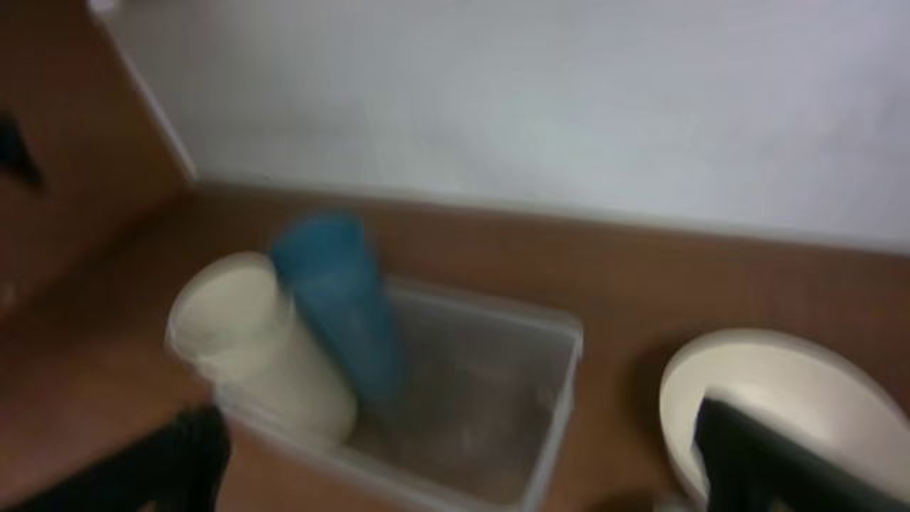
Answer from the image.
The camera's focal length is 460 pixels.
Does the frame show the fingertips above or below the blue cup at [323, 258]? below
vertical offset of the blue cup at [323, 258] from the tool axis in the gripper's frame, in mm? down by 99
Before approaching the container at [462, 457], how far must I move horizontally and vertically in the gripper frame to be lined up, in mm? right by 10; down by 290
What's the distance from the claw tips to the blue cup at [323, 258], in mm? 328
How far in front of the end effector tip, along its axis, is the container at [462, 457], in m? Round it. 0.25
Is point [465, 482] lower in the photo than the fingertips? yes
